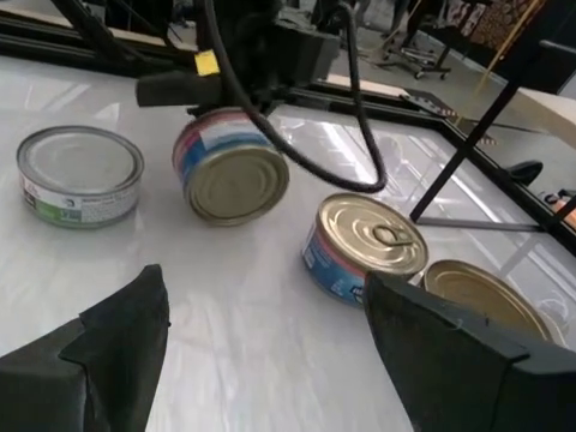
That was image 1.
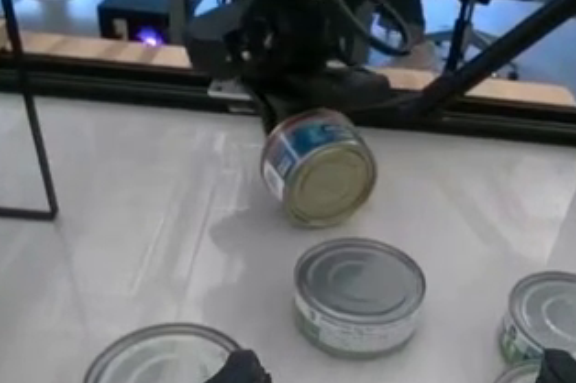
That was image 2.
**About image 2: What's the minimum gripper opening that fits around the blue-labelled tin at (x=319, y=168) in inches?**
About 3.0 inches, judging by the image.

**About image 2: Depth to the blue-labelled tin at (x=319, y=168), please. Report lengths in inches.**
About 17.1 inches.

